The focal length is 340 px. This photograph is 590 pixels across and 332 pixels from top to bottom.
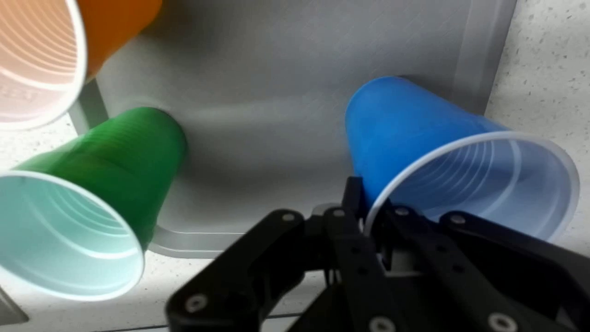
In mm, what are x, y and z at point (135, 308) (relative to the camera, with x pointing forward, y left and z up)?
(406, 196, -177)

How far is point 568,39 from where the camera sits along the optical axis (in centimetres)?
22.9

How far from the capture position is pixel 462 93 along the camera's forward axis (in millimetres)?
244

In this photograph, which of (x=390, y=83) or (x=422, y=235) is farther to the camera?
(x=390, y=83)

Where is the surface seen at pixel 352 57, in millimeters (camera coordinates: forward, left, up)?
(238, -38, 74)

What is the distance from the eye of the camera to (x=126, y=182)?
18.5cm

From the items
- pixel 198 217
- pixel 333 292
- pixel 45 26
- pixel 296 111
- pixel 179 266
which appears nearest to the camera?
pixel 333 292

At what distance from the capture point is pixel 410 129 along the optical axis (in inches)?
5.85

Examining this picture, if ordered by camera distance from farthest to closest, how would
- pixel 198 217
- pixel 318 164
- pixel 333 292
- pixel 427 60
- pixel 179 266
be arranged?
pixel 179 266 > pixel 198 217 > pixel 318 164 > pixel 427 60 > pixel 333 292

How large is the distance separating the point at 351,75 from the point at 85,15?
0.170 metres

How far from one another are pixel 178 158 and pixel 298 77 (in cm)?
11.2

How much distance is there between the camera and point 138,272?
18.6 centimetres

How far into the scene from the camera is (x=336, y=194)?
0.303 meters

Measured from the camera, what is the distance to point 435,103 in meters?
0.169

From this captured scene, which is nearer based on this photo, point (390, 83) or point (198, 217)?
point (390, 83)

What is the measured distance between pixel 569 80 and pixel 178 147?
0.966 ft

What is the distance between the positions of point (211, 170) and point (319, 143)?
0.318 ft

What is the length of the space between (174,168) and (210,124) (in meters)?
0.046

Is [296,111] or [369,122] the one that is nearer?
[369,122]

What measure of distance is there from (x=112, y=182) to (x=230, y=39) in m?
0.123

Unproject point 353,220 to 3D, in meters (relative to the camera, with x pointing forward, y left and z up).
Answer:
(0.121, -0.020, -0.021)

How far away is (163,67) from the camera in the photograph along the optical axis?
0.246m

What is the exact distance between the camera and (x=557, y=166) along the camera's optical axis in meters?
0.142
